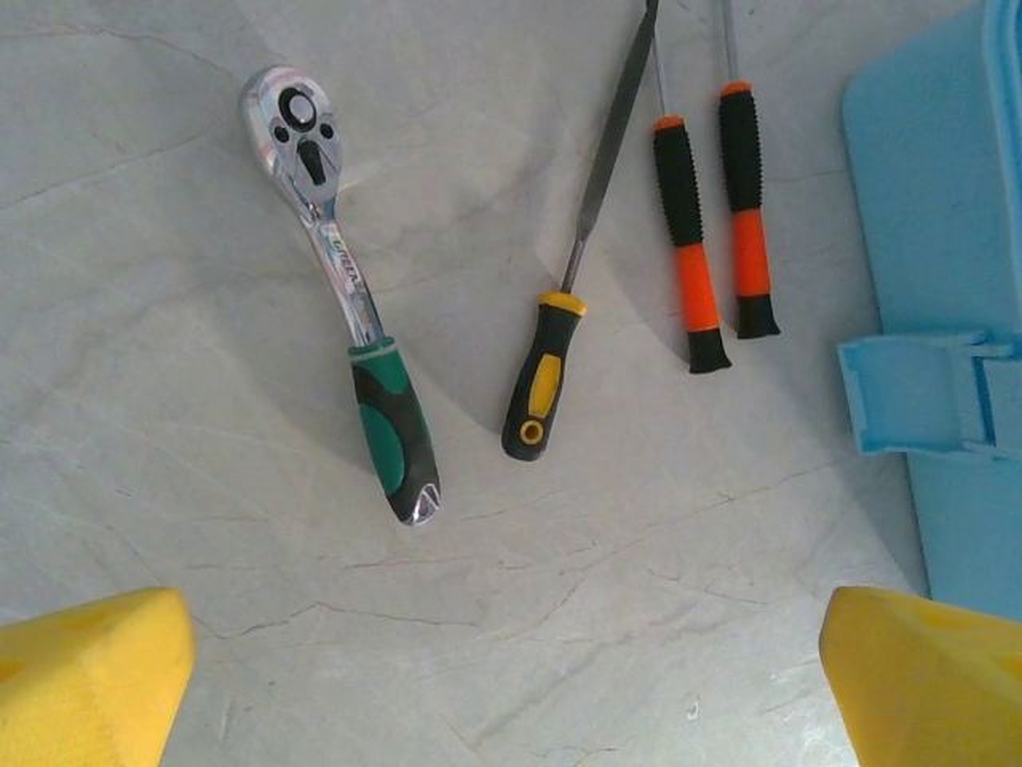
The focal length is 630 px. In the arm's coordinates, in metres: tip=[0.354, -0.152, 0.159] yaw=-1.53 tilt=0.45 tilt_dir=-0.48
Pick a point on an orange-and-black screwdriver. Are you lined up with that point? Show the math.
Orange-and-black screwdriver: pixel (673, 147)
Where the gripper would land: (419, 469)
Offset right in the picture ≈ 0.094 m
Offset up in the picture ≈ 0.113 m
Picture right, in the arm's axes = (cos(yaw), sin(yaw)) = (cos(-1.53), sin(-1.53)) = (0.041, -0.999)
Picture up, in the arm's axes = (-sin(yaw), cos(yaw)) = (0.999, 0.041)
Move = offset right · picture right + offset up · picture up = 0.094 · (0.041, -0.999) + 0.113 · (0.999, 0.041) = (0.117, -0.089) m
Target = tip + move = (0.354, -0.152) + (0.117, -0.089) = (0.471, -0.241) m
Distance to move = √(0.117² + (-0.089)²) = 0.147 m
Lined up (within 0.02 m)? 0.147 ≥ 0.02, so no
